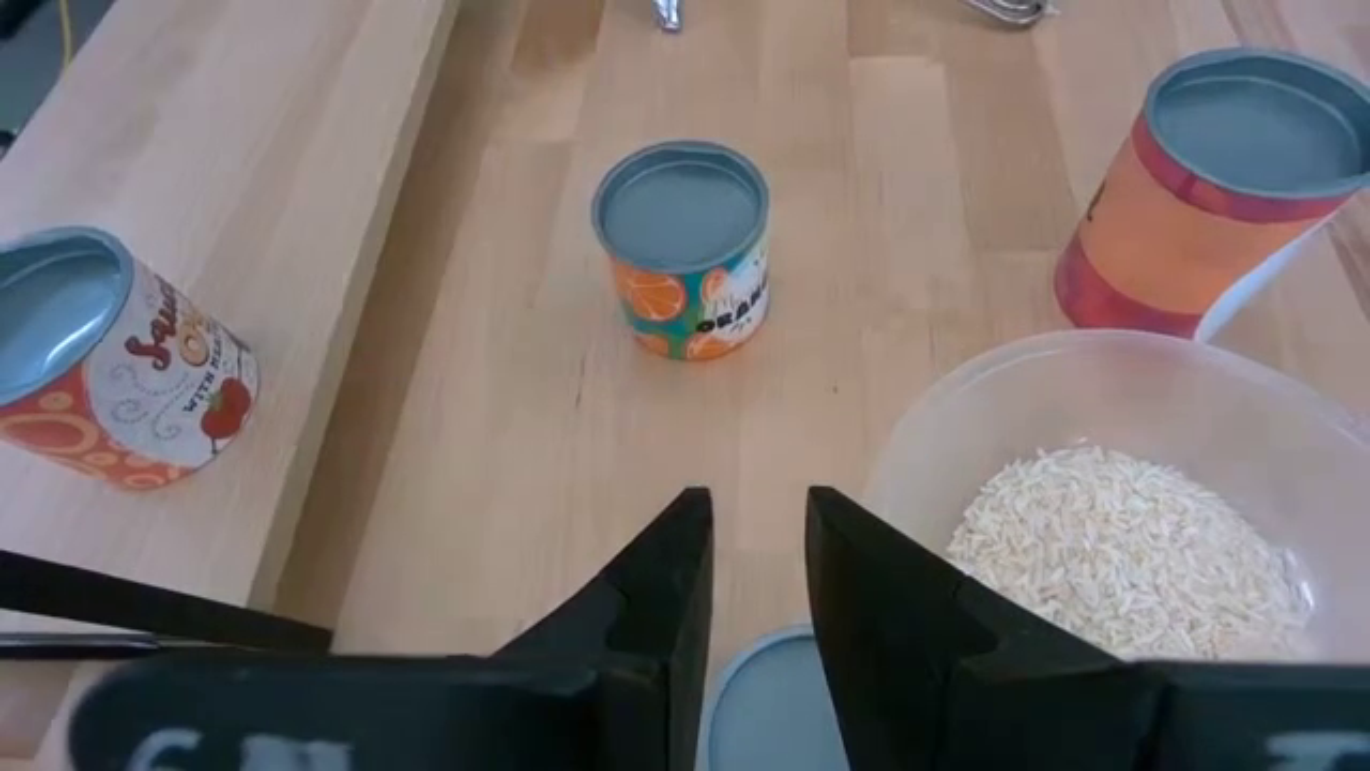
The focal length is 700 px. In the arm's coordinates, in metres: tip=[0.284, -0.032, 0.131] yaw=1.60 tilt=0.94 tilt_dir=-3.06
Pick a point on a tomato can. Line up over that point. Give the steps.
Tomato can: pixel (1238, 168)
Going straight down, the gripper lands at: (753, 663)
Error right in the picture ≈ 0.153 m
Error up in the picture ≈ 0.128 m
Picture right, in the arm's axes = (cos(yaw), sin(yaw)) = (cos(1.60), sin(1.60)) = (-0.029, 1.000)
Picture up, in the arm's axes = (-sin(yaw), cos(yaw)) = (-1.000, -0.029)
Move = error right × picture right + error up × picture up = 0.153 × (-0.029, 1.000) + 0.128 × (-1.000, -0.029) = (-0.132, 0.149) m
New position = tip + move = (0.284, -0.032) + (-0.132, 0.149) = (0.152, 0.117) m
Distance to move = √((-0.132)² + 0.149²) = 0.199 m
Lined up before the move (within 0.02 m)? 0.199 ≥ 0.02, so no
